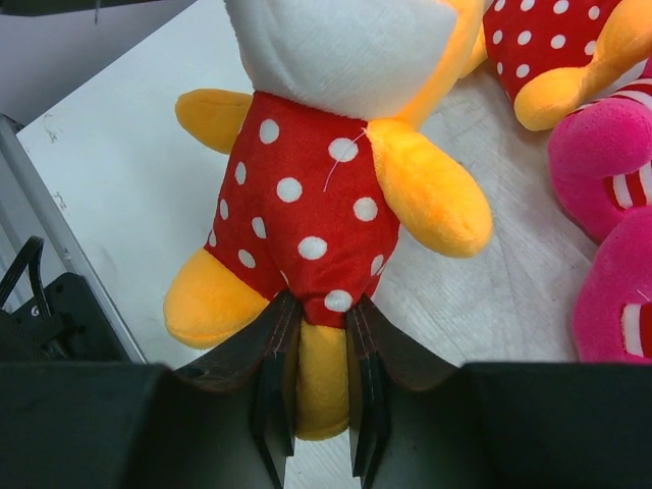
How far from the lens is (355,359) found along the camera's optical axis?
0.319 feet

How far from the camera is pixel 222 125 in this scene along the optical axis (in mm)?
160

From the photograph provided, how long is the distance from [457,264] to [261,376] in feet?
0.726

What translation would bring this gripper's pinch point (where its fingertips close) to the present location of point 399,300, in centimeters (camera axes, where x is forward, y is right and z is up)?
(12.4, 5.5, -2.0)

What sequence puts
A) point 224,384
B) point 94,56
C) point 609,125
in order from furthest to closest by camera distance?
1. point 94,56
2. point 609,125
3. point 224,384

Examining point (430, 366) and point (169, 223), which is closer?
point (430, 366)

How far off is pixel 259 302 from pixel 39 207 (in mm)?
298

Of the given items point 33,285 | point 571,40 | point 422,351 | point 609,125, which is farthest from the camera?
point 33,285

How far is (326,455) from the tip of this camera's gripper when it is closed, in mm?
155

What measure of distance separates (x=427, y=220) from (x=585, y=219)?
0.627 ft

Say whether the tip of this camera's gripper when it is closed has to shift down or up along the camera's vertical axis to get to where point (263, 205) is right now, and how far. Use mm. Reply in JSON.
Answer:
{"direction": "up", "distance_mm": 30}

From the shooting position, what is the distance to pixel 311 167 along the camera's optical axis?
0.389 ft

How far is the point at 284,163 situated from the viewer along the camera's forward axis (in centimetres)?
12.0

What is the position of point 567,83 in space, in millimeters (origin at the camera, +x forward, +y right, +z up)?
(239, 147, 96)

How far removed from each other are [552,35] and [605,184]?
10.0 centimetres

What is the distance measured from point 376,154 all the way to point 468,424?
95 millimetres

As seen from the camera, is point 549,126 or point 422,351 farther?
point 549,126

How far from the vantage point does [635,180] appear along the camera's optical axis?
215 mm

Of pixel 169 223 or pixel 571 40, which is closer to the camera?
pixel 571 40

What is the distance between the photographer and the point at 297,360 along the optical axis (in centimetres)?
11.5

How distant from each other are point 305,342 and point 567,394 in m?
0.090

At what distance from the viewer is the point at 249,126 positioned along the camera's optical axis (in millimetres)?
128

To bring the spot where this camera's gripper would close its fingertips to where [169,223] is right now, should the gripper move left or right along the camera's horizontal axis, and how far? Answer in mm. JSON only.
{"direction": "left", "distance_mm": 119}

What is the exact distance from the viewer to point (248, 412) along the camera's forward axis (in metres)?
0.069

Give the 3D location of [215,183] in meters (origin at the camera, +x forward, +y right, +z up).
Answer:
(0.321, -0.087, 0.048)

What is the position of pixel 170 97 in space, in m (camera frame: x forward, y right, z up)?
(0.354, -0.136, 0.129)

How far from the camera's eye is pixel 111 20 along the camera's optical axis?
377mm
